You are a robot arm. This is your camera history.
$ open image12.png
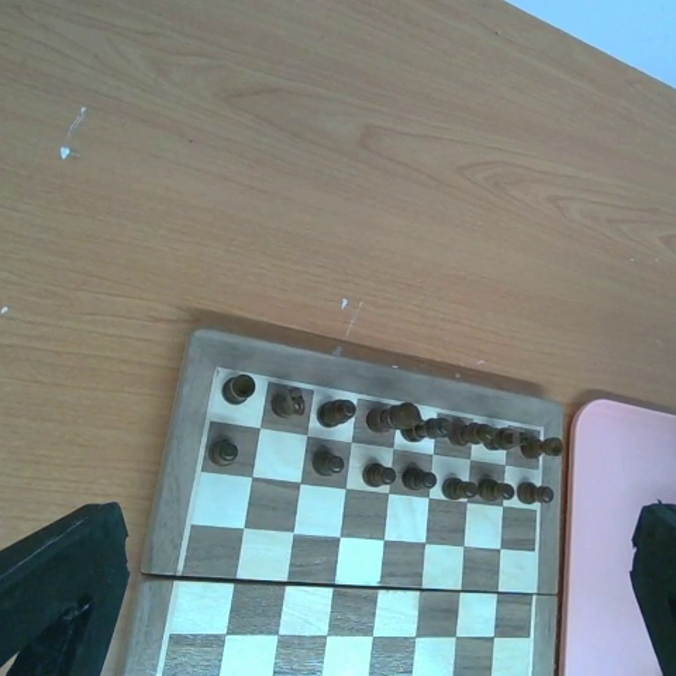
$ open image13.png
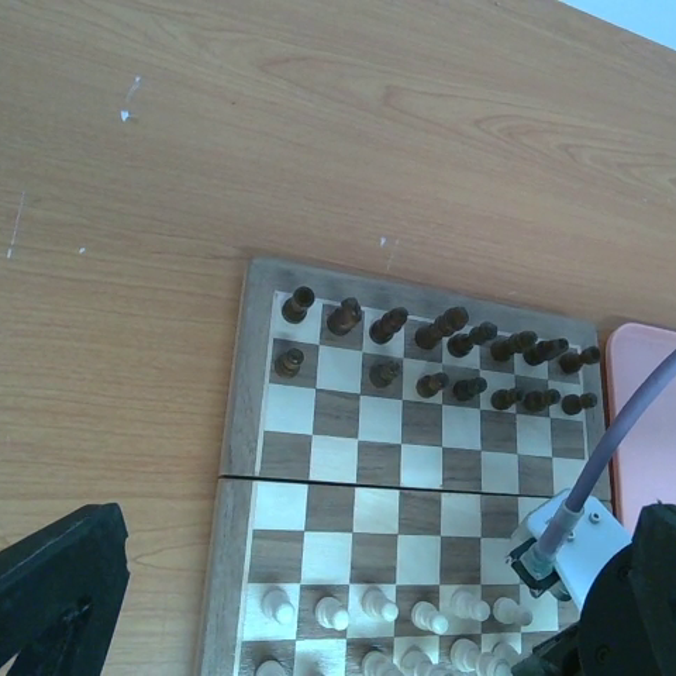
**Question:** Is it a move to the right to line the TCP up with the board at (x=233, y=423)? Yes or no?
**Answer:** no

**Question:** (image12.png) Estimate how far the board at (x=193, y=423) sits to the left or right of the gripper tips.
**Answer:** Just about 0.111m left.

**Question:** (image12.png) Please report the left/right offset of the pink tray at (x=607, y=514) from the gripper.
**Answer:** About 0.191m right.

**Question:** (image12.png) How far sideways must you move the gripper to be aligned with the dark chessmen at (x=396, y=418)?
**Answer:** Roughly 0.010m right.

